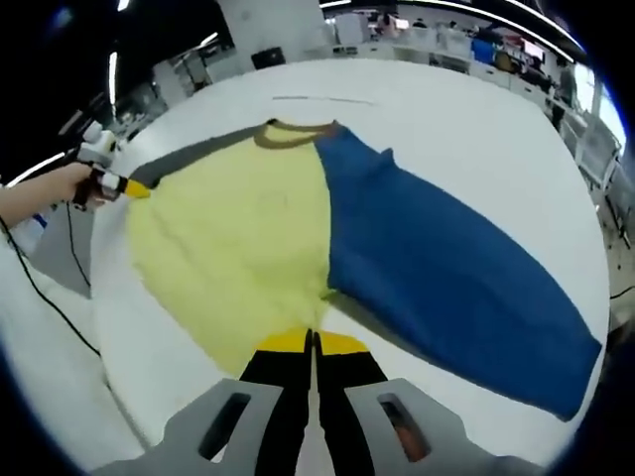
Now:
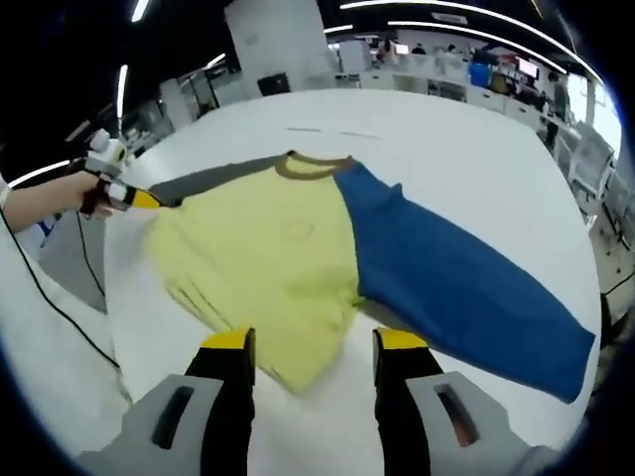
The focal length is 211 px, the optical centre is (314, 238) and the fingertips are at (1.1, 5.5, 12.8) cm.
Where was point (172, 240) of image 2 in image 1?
[147, 222]
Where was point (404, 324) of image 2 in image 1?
[379, 322]
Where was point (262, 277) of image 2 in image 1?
[228, 258]
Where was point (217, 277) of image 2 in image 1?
[184, 260]
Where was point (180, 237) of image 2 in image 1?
[155, 217]
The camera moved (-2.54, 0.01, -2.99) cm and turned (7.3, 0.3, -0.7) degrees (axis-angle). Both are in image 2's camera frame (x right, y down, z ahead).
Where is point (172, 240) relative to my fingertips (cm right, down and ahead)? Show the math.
Same point in image 1: (147, 222)
Lens distortion: too large to triangulate
Depth by eye ≈ 26.4 cm
Right of the camera ≈ -21.3 cm
Down from the camera ≈ 0.2 cm
From the fingertips = (right, down, depth) - fingertips = (-21.3, 0.2, 26.4) - (1.1, 5.5, 12.8) = (-22.4, -5.3, 13.6) cm
Is that point where the fingertips would close? no
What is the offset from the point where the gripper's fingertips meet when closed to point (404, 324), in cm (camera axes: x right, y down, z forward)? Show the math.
Same point in image 1: (379, 322)
Lens distortion: too large to triangulate
Depth by eye ≈ 14.2 cm
Right of the camera ≈ 6.9 cm
Down from the camera ≈ 6.6 cm
From the fingertips = (right, down, depth) - fingertips = (6.9, 6.6, 14.2) - (1.1, 5.5, 12.8) = (5.8, 1.1, 1.4) cm
Is that point where the fingertips would close? no
